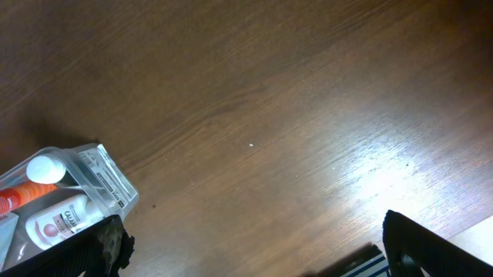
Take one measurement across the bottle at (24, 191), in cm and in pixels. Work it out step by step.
Physical size ≈ 2.4 cm
Edges: (21, 184), (29, 202)
Size in pixels = sqrt((29 - 21)^2 + (202 - 184)^2) = 20 px
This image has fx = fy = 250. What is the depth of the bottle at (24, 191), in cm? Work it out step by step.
Depth = focal length * physical size / size in pixels = 250 * 2.4 / 20 = 30.0 cm
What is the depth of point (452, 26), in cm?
35.5
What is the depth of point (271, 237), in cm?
41.0
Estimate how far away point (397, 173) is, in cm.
39.4
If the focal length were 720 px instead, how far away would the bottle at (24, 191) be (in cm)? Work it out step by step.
Depth = focal length * physical size / size in pixels = 720 * 2.4 / 20 = 86.4 cm
